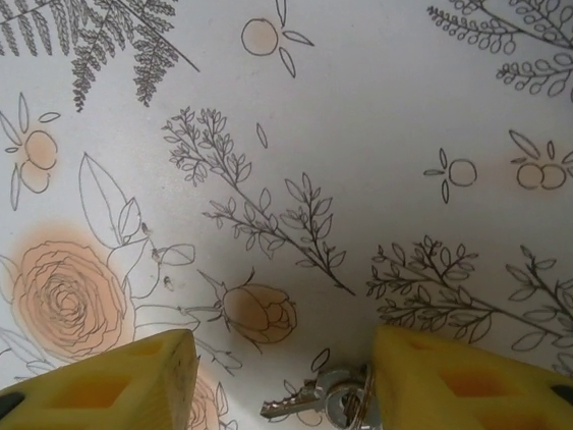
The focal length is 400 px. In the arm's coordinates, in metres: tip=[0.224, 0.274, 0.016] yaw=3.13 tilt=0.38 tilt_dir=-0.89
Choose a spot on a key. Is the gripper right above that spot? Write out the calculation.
Key: at (296, 400)
Spot straight below the gripper: (288, 335)
Gap right in the image ≈ 0.001 m
Gap up in the image ≈ -0.019 m
Image right, in the arm's axes = (cos(yaw), sin(yaw)) = (cos(3.13), sin(3.13)) = (-1.000, 0.012)
Image up, in the arm's axes = (-sin(yaw), cos(yaw)) = (-0.012, -1.000)
Move = gap right * image right + gap up * image up = 0.001 * (-1.000, 0.012) + (-0.019) * (-0.012, -1.000) = (-0.001, 0.019) m
Goal = tip + move = (0.224, 0.274) + (-0.001, 0.019) = (0.223, 0.293) m
Length of the move = sqrt((-0.001)^2 + 0.019^2) = 0.019 m
Lined up (within 0.02 m)? 0.019 < 0.02, so yes
